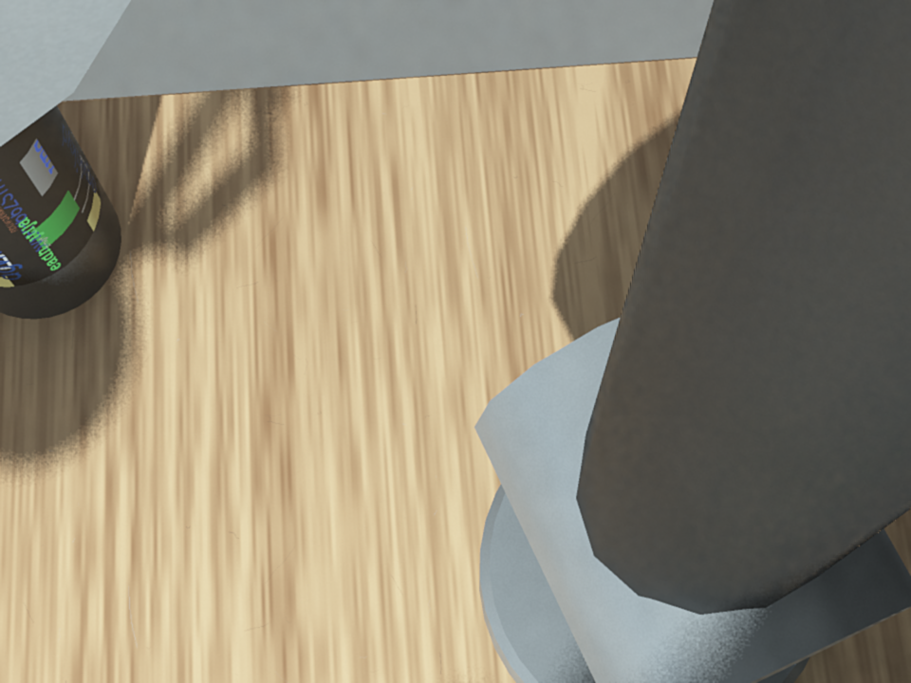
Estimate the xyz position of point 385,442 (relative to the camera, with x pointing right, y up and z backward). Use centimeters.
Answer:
(-3.1, -4.5, -61.3)

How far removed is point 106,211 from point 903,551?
15.15 inches

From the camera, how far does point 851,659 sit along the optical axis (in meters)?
0.580

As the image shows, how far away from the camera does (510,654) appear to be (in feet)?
1.802

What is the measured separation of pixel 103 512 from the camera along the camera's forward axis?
0.603 meters

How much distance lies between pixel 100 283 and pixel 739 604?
0.359 m

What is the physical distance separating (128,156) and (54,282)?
88mm

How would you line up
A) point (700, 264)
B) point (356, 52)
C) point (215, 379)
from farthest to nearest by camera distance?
1. point (356, 52)
2. point (215, 379)
3. point (700, 264)

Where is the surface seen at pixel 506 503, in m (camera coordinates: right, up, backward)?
(0.021, -0.067, -0.568)

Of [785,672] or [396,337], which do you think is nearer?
[785,672]

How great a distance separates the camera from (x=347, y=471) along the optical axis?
23.97 inches

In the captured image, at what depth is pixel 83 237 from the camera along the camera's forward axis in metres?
0.597

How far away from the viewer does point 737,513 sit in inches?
11.84

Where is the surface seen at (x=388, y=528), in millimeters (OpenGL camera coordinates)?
(-29, -82, -600)

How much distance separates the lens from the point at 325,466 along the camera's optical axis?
0.610m

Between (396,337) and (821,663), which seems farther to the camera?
(396,337)

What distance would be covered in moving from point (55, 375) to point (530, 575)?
0.238 metres

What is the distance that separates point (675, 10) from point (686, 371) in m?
1.240

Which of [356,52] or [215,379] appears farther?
[356,52]

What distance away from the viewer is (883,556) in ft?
1.413

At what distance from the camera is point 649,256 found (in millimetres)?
265

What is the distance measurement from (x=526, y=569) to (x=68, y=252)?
0.239 meters

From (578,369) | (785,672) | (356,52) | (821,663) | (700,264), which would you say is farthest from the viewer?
(356,52)
